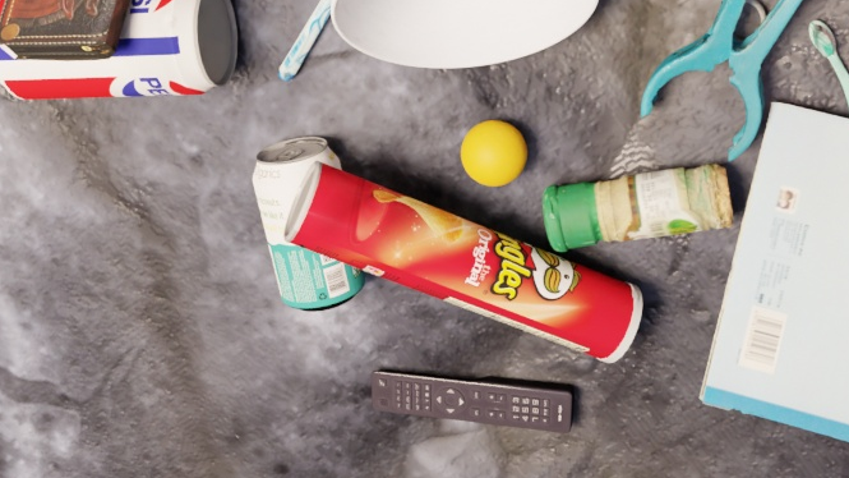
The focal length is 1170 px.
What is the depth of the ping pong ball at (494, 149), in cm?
70.9
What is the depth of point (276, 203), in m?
0.71
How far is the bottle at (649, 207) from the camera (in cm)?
70.8
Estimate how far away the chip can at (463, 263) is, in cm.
70.2
